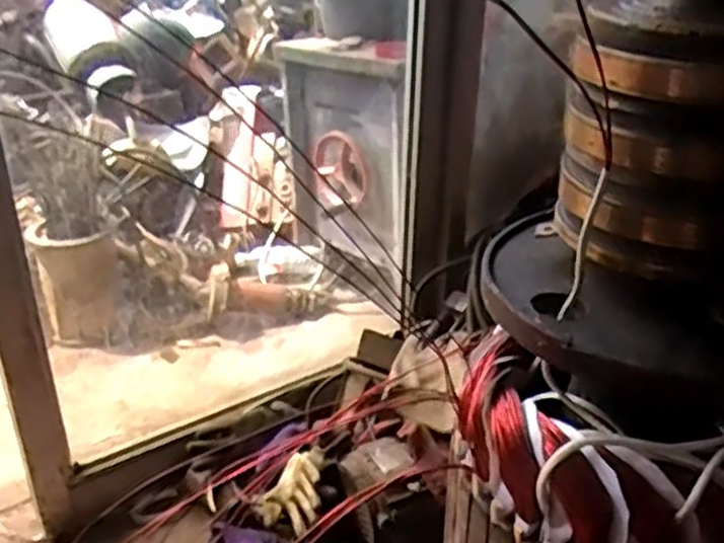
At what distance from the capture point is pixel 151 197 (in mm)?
1958

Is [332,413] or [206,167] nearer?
[332,413]

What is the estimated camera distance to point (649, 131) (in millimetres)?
371

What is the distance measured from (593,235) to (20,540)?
1.119m

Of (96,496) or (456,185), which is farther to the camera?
(456,185)

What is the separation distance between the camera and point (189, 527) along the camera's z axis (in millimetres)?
1192

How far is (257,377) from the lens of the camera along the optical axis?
161.7cm

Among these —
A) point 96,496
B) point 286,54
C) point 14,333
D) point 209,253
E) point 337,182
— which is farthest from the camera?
point 209,253

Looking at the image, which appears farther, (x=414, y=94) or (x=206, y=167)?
(x=206, y=167)

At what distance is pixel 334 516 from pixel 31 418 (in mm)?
448

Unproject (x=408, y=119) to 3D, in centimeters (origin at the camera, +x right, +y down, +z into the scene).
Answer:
(8.1, -26.9, 133.4)

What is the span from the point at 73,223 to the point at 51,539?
0.719m

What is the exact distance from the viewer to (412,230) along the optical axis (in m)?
1.394

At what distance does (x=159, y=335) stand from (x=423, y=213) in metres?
0.508

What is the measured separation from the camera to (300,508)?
1089mm

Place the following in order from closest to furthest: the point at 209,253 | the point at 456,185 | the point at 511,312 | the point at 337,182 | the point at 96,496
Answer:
the point at 511,312 < the point at 96,496 < the point at 456,185 < the point at 337,182 < the point at 209,253

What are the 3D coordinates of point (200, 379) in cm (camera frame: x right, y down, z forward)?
(-34.1, 22.8, 159.9)

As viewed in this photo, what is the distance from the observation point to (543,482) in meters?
0.422

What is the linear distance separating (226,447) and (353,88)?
793 mm

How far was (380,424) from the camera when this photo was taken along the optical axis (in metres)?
1.173

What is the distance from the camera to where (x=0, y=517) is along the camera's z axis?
1245 mm

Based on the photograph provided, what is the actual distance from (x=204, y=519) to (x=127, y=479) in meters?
0.140

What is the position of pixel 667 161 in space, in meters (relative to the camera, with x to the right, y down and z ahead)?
(0.153, -0.055, 0.378)
